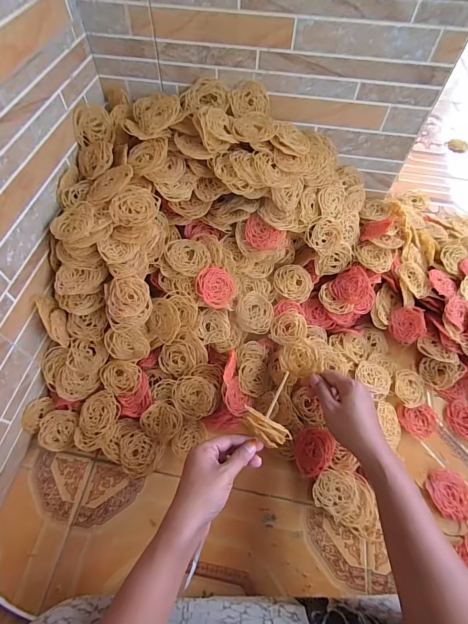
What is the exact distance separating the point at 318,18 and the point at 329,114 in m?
0.14

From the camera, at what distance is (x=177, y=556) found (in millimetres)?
314

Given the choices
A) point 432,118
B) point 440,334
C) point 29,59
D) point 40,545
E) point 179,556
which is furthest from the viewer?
point 432,118

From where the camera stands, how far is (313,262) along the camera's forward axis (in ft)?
1.81

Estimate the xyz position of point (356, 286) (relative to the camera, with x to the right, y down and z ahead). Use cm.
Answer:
(20.1, -4.2, 53.1)

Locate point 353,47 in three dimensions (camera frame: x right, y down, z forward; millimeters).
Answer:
(156, -345, 414)

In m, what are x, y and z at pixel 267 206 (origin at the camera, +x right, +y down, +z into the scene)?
(0.052, -0.163, 0.491)

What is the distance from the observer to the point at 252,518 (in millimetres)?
451

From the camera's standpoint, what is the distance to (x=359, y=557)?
0.43m

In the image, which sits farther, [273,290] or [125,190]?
[273,290]

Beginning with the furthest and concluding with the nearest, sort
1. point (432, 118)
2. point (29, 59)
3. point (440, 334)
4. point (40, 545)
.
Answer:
point (432, 118) → point (440, 334) → point (40, 545) → point (29, 59)

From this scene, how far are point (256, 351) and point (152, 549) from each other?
0.29 metres

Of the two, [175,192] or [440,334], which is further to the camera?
[440,334]

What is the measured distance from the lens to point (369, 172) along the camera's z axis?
21.81 inches

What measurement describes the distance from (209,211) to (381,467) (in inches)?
16.16

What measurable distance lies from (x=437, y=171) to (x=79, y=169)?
0.89 meters

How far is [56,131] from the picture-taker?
421 millimetres

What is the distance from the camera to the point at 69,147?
45.3 cm

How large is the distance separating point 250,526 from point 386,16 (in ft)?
2.21

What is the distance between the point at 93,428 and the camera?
1.569 feet

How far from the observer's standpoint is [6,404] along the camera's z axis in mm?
420

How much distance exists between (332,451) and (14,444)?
446mm

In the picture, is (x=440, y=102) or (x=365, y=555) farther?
(x=440, y=102)
